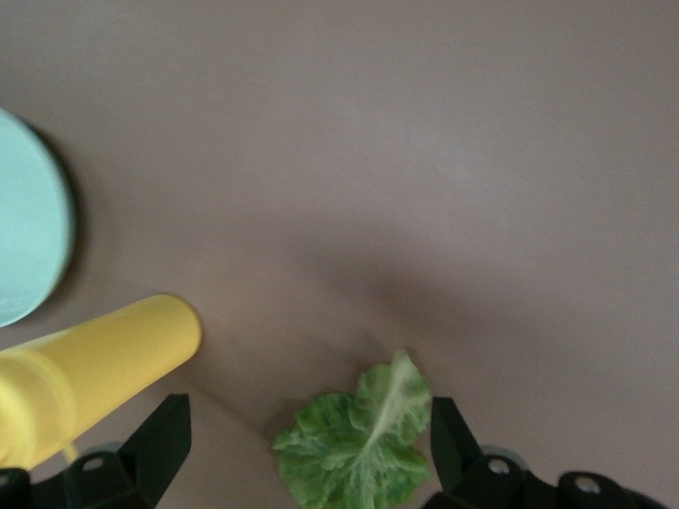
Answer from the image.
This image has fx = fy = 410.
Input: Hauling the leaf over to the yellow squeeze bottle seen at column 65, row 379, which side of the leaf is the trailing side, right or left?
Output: Right
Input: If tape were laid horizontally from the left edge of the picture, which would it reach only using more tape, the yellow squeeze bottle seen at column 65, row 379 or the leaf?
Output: The leaf
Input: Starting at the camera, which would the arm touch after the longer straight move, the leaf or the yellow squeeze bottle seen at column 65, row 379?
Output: The leaf
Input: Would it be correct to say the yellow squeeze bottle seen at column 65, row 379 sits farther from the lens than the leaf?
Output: No
